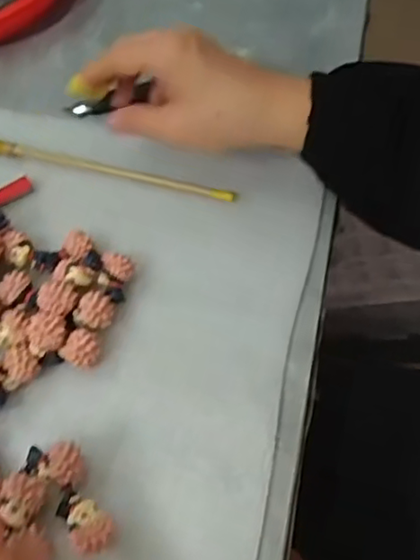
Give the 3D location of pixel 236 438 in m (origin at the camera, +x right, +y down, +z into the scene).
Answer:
(0.013, 0.079, 0.343)

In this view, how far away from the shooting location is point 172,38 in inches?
13.76

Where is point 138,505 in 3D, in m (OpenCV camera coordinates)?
(-0.034, 0.106, 0.327)

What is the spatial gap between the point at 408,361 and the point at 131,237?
886mm

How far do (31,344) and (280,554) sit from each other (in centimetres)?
15.8

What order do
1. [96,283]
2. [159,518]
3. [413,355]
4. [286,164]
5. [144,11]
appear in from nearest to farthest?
1. [159,518]
2. [96,283]
3. [286,164]
4. [144,11]
5. [413,355]

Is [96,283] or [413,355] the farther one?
[413,355]

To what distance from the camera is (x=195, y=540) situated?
0.321 meters

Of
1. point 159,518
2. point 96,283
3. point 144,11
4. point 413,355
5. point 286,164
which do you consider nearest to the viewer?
point 159,518

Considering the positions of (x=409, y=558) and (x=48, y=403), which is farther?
(x=409, y=558)

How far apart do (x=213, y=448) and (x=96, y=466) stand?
59 mm

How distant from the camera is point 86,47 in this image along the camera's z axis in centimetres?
48.3

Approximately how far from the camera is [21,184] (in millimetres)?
419

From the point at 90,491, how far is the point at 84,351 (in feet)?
0.220

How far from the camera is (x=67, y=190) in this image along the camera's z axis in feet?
1.356

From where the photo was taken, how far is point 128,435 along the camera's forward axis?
342 millimetres

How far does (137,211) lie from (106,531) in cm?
18.4

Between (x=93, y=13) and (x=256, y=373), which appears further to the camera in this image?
(x=93, y=13)

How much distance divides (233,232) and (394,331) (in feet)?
2.534

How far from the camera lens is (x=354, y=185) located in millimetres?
375

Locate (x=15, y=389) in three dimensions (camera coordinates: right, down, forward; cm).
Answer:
(-10.2, 5.6, 34.7)

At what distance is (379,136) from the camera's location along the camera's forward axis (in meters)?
0.353

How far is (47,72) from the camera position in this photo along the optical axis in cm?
47.6
